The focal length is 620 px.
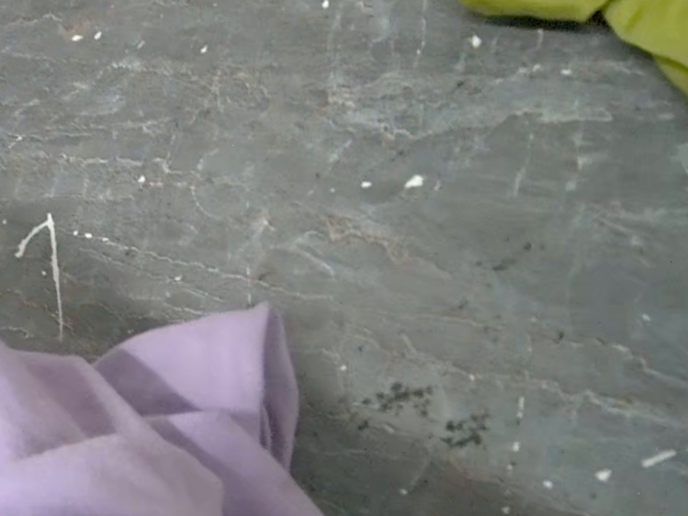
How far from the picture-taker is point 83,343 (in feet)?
0.737

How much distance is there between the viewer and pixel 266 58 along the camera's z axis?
0.307 m

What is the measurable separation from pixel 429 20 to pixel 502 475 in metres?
0.186

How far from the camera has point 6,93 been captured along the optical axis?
12.87 inches

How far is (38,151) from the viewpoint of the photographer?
0.296m

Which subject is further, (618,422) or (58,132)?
(58,132)

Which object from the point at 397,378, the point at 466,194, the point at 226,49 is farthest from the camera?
the point at 226,49

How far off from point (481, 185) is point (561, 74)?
2.01 inches

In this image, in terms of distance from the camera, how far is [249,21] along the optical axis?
1.066 feet

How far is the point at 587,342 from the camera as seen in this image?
0.695 feet

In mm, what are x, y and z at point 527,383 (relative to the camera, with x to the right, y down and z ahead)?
(49, 35, 205)

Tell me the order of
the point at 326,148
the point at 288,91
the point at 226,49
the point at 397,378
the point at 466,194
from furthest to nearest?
the point at 226,49
the point at 288,91
the point at 326,148
the point at 466,194
the point at 397,378

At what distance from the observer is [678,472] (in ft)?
0.619

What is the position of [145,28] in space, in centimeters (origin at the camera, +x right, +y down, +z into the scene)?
(-10.6, -11.6, 33.9)

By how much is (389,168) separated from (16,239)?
16.2cm

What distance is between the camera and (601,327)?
0.214 meters

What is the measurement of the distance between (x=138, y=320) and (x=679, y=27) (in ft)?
0.607

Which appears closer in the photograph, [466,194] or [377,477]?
[377,477]

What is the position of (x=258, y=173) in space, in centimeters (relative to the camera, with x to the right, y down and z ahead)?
(-3.6, -3.3, 26.6)

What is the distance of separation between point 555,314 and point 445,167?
66mm

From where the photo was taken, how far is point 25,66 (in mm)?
339

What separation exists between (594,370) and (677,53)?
93 millimetres

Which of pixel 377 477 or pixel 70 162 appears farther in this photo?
pixel 70 162
